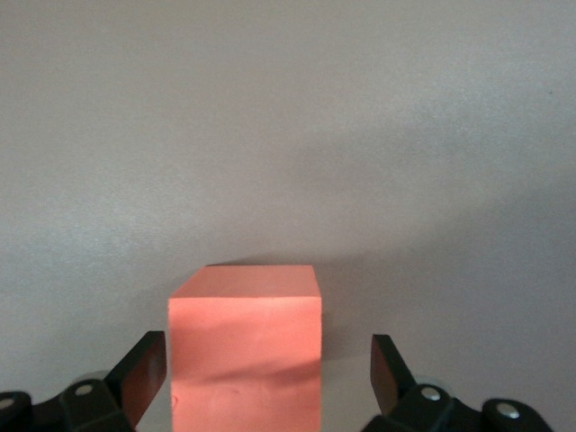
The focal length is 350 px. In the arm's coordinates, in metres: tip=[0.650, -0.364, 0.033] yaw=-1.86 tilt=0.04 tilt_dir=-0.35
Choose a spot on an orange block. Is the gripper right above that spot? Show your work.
Orange block: pixel (246, 334)
Spot straight below the gripper: (268, 351)
Offset right in the picture ≈ -0.007 m
Offset up in the picture ≈ 0.017 m
Picture right, in the arm's axes = (cos(yaw), sin(yaw)) = (cos(-1.86), sin(-1.86)) = (-0.285, -0.958)
Picture up, in the arm's axes = (-sin(yaw), cos(yaw)) = (0.958, -0.285)
Move = offset right × picture right + offset up × picture up = -0.007 × (-0.285, -0.958) + 0.017 × (0.958, -0.285) = (0.018, 0.002) m
Goal = tip + move = (0.650, -0.364) + (0.018, 0.002) = (0.668, -0.362) m
Length of the move = √(0.018² + 0.002²) = 0.018 m
Lined up (within 0.02 m)? 0.018 < 0.02, so yes
